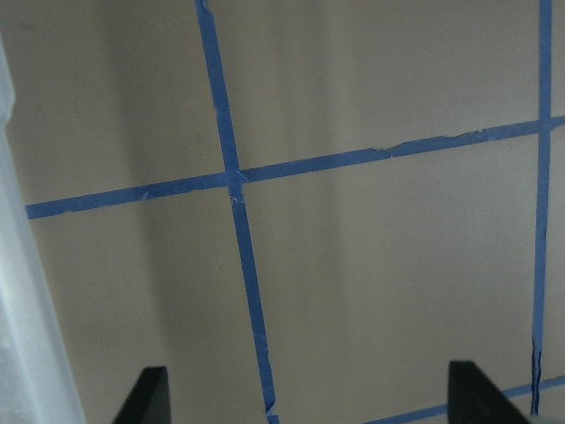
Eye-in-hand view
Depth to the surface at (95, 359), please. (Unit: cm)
I'd say 34.6 centimetres.
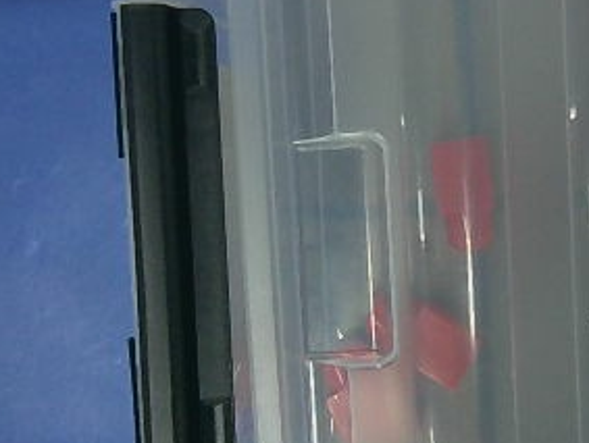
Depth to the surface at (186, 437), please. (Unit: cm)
I'd say 35.5 centimetres.
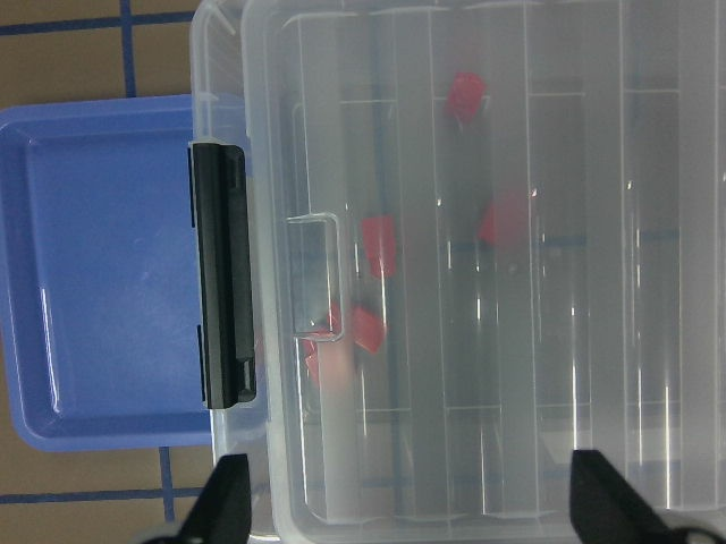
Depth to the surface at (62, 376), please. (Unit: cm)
I'd say 53.3 centimetres.
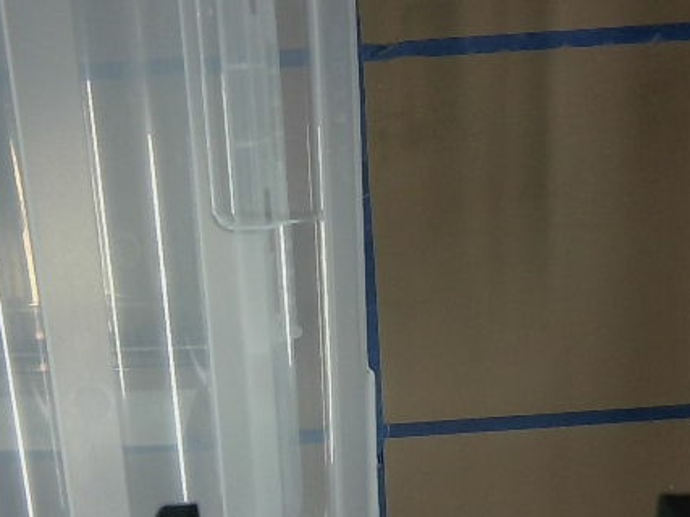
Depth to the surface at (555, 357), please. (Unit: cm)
I'd say 47.9 centimetres.
